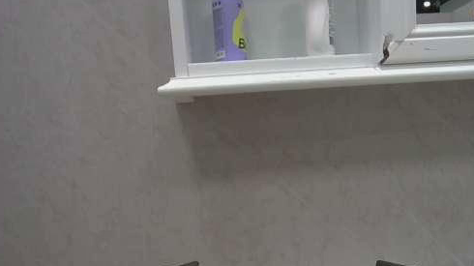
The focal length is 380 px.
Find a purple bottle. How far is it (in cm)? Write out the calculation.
Location: (229, 14)
Opposite edges: (214, 19), (245, 17)
Span in pixels = sqrt((245 - 214)^2 + (19 - 17)^2) = 31 px
Physical span ≈ 4.3 cm
Distance from the camera = focal length * physical span / span in pixels = 380 * 4.3 / 31 = 52.7 cm
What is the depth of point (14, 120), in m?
0.581
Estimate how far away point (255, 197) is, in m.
0.621
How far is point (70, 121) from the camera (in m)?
0.587
